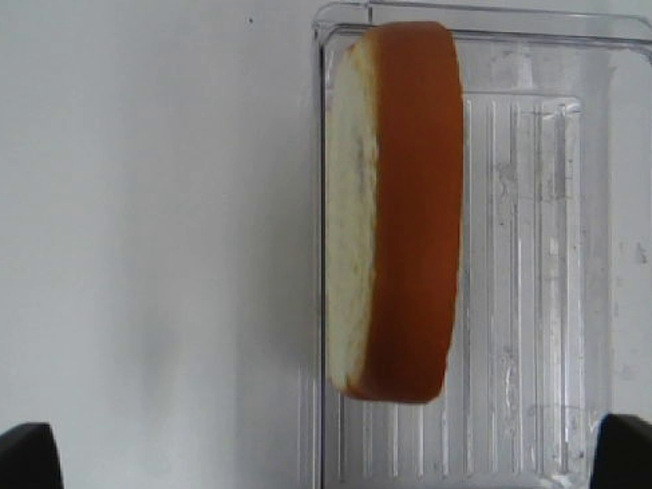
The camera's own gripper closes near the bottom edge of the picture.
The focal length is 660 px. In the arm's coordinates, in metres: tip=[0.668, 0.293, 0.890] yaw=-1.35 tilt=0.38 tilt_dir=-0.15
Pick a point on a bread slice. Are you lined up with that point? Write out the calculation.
Bread slice: at (396, 107)
Where the gripper would land: (266, 362)
Error right in the image ≈ 0.018 m
Error up in the image ≈ 0.073 m
Image right, in the arm's axes = (cos(yaw), sin(yaw)) = (cos(-1.35), sin(-1.35)) = (0.219, -0.976)
Image up, in the arm's axes = (-sin(yaw), cos(yaw)) = (0.976, 0.219)
Move = error right * image right + error up * image up = 0.018 * (0.219, -0.976) + 0.073 * (0.976, 0.219) = (0.075, -0.002) m
New position = tip + move = (0.668, 0.293) + (0.075, -0.002) = (0.743, 0.291) m
Distance to move = sqrt(0.075^2 + (-0.002)^2) = 0.075 m
Lined up (within 0.02 m)? 0.075 >= 0.02, so no
